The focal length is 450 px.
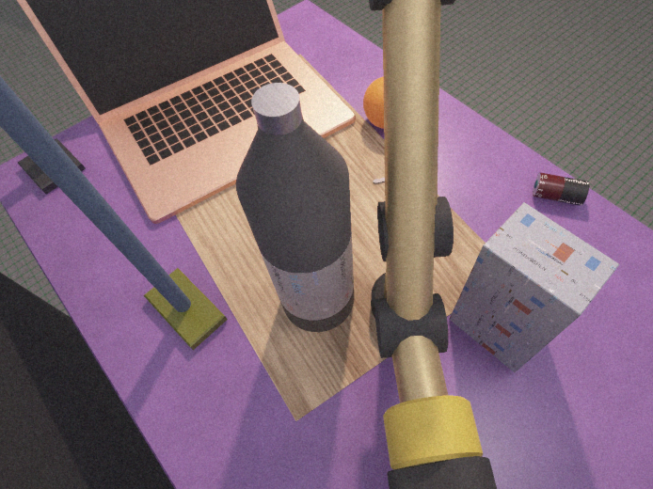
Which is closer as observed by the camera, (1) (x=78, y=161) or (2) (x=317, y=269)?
(2) (x=317, y=269)

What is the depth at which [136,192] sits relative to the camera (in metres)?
0.64

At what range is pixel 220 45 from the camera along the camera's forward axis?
0.74m

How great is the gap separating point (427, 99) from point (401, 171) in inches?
2.12

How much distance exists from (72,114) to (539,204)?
71.27 inches

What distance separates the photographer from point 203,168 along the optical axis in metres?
0.65

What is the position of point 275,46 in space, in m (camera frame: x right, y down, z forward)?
(-0.087, -0.340, 0.779)

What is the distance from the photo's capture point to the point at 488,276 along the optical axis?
0.40 meters

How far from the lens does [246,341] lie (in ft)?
1.74

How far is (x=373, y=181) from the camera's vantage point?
632mm

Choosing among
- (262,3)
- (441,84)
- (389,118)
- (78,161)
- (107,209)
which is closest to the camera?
(389,118)

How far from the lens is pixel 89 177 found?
67.5 cm

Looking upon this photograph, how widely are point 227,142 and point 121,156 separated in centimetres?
15.4

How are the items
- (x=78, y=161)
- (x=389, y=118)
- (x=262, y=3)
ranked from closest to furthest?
(x=389, y=118), (x=78, y=161), (x=262, y=3)

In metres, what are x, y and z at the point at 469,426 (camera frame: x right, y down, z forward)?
(0.105, 0.134, 0.327)

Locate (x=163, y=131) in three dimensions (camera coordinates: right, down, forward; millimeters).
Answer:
(-246, -171, 693)

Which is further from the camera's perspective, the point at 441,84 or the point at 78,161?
the point at 441,84

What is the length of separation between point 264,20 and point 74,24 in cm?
27.9

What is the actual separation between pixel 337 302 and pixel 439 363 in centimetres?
13.9

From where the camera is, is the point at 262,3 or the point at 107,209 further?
the point at 262,3

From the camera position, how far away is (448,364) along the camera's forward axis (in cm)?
50.0

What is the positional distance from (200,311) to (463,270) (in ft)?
1.06

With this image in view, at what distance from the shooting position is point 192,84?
0.74m
